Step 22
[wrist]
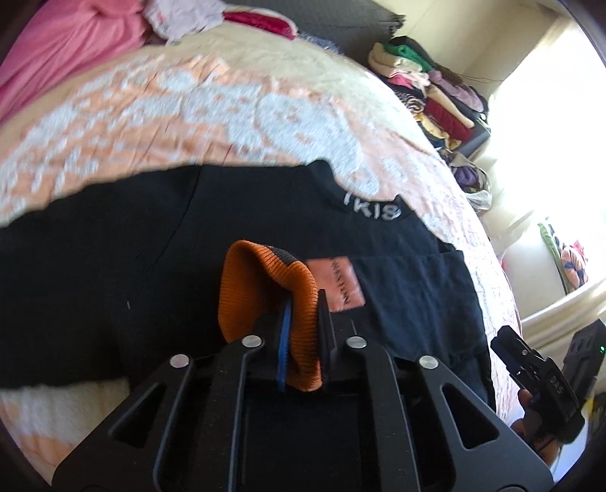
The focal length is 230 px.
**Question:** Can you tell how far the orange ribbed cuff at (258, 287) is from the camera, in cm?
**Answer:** 12.0 centimetres

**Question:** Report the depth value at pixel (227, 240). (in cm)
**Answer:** 15.8 centimetres

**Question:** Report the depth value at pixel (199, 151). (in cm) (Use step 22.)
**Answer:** 20.3 centimetres

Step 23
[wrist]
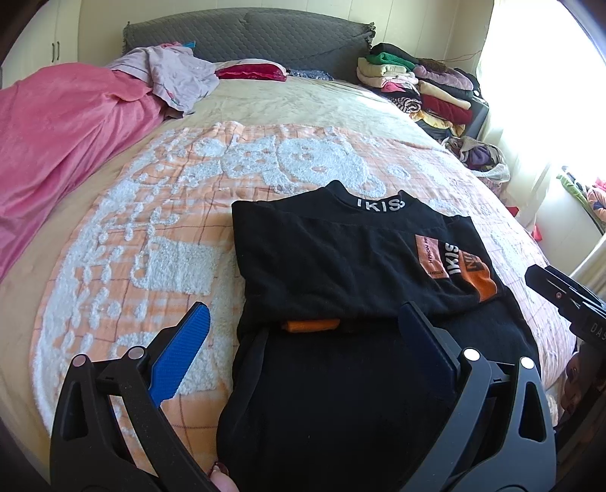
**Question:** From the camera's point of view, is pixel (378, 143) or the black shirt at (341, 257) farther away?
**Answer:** pixel (378, 143)

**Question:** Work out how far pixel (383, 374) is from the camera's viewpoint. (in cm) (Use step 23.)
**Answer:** 17.1 centimetres

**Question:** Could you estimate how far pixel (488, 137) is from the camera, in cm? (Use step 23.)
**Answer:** 129.5 centimetres

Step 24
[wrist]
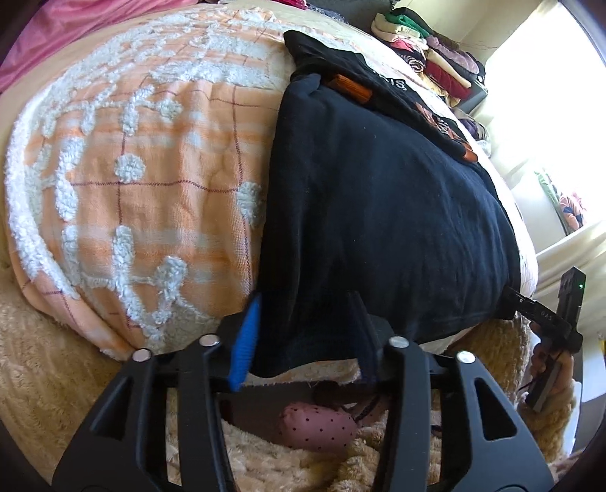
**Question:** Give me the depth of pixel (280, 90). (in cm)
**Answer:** 17.4 centimetres

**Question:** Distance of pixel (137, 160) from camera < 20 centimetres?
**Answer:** yes

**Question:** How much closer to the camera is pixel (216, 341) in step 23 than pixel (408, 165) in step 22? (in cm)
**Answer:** 26.9 centimetres

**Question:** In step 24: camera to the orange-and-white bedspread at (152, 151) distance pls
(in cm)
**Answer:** 10.3 centimetres

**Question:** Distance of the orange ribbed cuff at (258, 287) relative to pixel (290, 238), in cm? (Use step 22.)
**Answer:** 7.0 centimetres

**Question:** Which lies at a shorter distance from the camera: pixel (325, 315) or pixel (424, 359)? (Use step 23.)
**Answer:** pixel (424, 359)

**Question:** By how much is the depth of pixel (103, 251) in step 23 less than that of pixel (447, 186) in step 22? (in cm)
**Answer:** 30.9 centimetres

